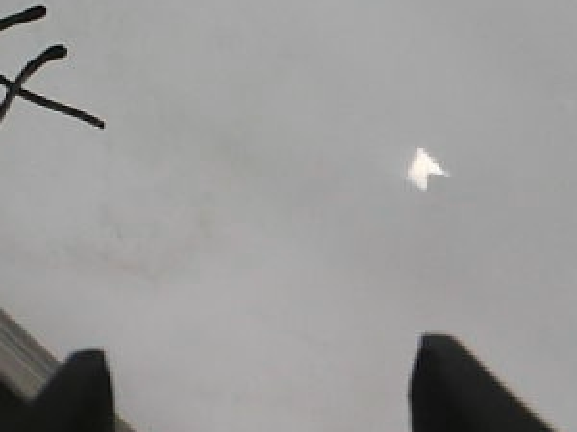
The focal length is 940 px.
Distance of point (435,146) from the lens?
Approximately 31.1 cm
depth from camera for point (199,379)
Approximately 34.4 cm
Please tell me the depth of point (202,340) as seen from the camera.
Approximately 34.2 cm
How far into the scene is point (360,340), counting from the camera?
Approximately 32.7 cm
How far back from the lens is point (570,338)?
Approximately 30.7 cm
